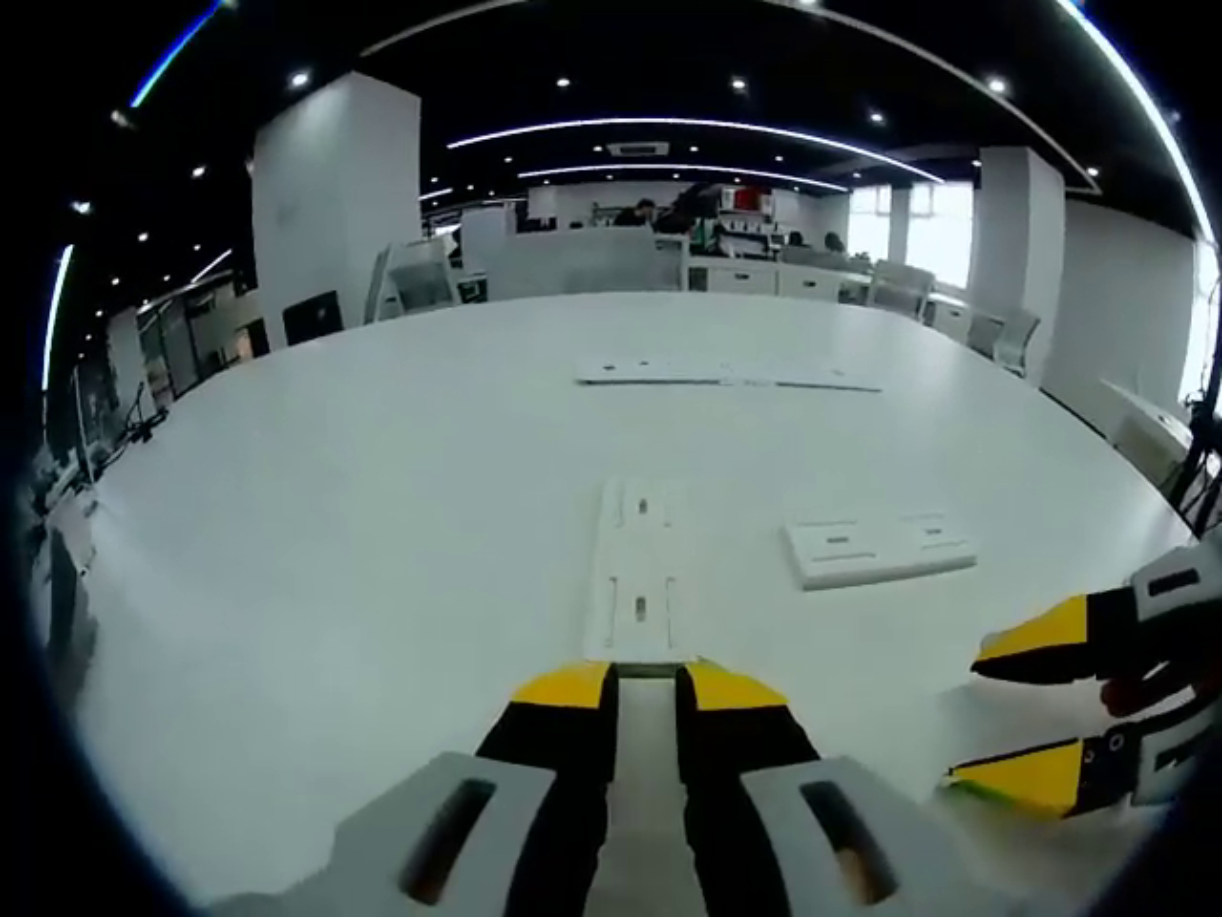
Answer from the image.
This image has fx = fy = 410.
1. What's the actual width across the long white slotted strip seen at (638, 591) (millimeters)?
Roughly 41 millimeters.
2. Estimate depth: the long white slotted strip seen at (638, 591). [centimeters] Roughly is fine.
About 16 centimeters.
